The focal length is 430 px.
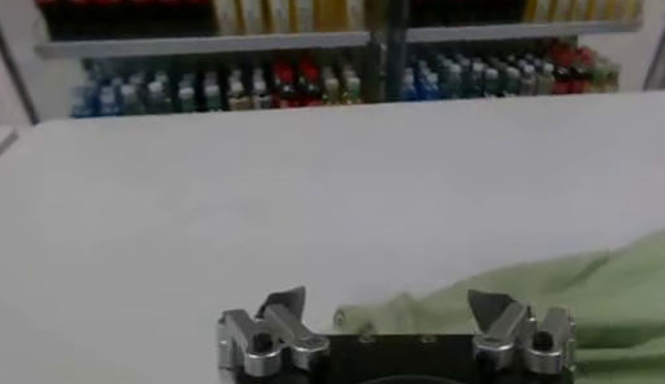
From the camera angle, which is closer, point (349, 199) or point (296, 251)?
point (296, 251)

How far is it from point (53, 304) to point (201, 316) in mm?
111

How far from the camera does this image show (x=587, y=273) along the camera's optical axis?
0.320m

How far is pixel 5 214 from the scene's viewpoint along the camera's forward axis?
0.415 metres

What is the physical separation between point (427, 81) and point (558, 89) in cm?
49.5

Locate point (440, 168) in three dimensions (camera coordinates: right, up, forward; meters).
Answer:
(0.124, 0.027, 0.477)

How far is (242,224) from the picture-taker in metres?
0.399

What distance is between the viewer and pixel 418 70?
143.3 centimetres

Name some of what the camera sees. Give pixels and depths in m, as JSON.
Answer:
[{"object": "green cloth", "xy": [633, 291], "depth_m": 0.304}]

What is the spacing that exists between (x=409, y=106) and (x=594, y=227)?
30.9cm

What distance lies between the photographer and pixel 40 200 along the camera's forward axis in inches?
17.10

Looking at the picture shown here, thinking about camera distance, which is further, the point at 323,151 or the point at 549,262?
the point at 323,151

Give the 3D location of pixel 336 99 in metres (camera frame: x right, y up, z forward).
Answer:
(0.014, 0.289, 1.339)

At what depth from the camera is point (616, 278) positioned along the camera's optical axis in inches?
12.45

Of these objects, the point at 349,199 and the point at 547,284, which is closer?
the point at 547,284

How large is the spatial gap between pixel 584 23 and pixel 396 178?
127.2 centimetres

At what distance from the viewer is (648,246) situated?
0.346m

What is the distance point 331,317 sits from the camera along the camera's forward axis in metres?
0.309
